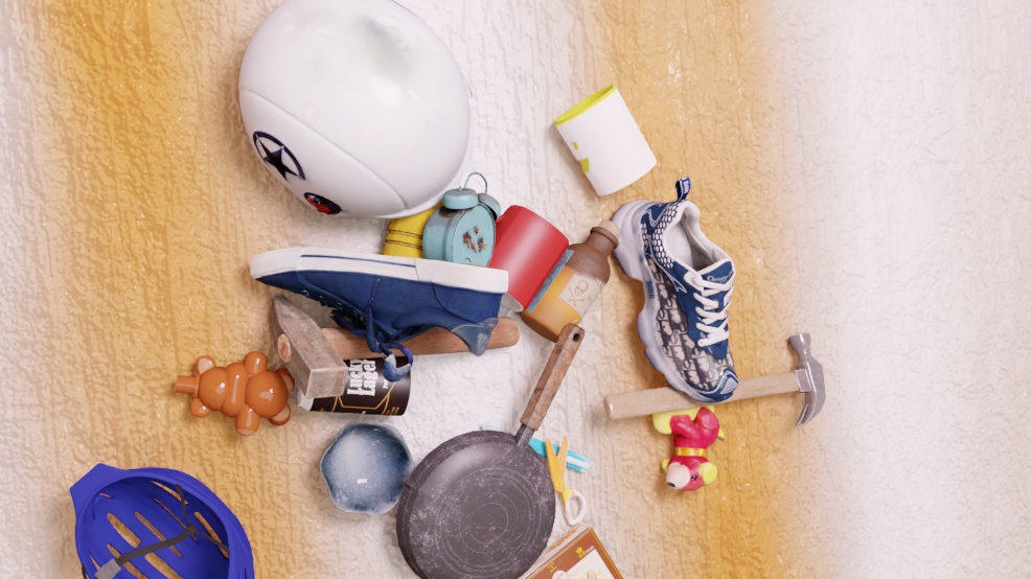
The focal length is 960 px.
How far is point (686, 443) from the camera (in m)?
1.192
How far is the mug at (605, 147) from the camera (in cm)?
115.4
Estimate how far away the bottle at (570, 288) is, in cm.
116.0
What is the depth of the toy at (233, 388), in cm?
106.6
